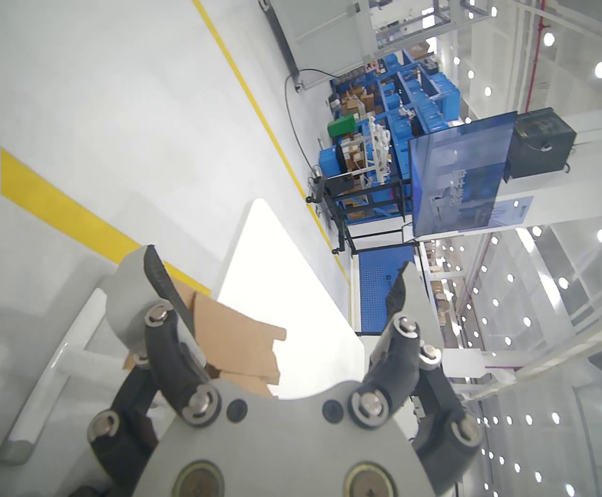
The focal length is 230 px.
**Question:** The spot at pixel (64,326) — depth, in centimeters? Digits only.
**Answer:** 56.5

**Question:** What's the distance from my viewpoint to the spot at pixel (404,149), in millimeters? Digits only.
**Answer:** 3051

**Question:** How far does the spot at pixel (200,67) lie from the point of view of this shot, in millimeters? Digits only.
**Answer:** 1165

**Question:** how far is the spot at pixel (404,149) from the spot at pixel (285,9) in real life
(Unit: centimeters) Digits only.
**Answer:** 214.5

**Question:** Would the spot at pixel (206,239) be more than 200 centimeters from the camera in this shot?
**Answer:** No.

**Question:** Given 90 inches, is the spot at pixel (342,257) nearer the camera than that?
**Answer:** No.

